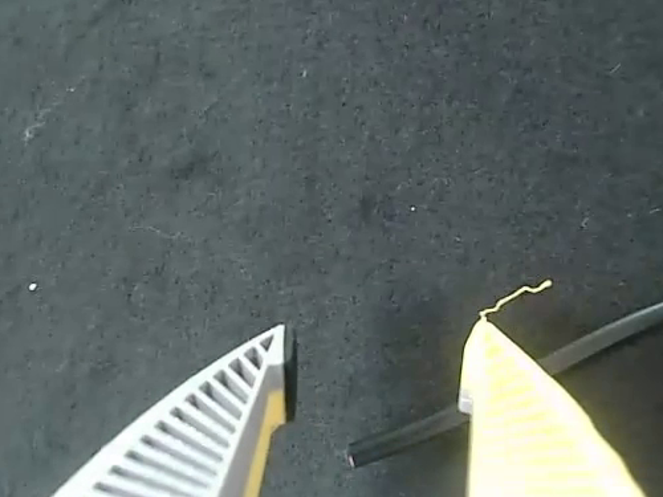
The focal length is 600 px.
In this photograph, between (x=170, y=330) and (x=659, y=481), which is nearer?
(x=659, y=481)

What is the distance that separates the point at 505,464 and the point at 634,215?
0.297ft

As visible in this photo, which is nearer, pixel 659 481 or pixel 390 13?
pixel 659 481

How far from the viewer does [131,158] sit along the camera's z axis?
7.38 inches

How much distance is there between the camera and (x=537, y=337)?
0.15m

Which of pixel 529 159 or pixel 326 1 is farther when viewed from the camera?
pixel 326 1

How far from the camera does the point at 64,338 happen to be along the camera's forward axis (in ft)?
0.59

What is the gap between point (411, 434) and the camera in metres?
0.15

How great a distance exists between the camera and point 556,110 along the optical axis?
6.38 inches

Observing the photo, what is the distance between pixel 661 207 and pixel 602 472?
9.0cm

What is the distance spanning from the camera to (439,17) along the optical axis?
17.4 centimetres

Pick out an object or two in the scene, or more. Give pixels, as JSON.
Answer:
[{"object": "black cable", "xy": [403, 439]}]

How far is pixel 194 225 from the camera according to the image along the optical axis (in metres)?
0.18

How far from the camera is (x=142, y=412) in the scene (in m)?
0.17

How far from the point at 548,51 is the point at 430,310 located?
78 mm

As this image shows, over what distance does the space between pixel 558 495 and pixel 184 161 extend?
0.14 metres

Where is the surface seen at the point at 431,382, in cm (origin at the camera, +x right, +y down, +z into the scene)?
(2.6, 3.4, 15.5)

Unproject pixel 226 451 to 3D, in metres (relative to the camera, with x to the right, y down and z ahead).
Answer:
(-0.016, 0.031, 0.092)
